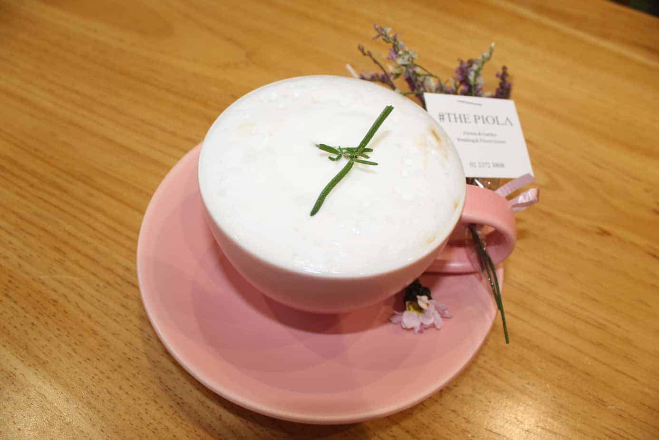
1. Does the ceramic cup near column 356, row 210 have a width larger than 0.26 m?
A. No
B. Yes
A
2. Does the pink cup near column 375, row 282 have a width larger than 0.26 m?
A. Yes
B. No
B
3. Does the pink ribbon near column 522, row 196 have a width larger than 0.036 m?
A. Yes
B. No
B
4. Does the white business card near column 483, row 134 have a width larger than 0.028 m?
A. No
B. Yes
B
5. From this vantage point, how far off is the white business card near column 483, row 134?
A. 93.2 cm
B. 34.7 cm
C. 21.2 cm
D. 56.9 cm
B
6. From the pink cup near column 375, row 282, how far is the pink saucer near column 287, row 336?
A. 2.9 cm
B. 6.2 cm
B
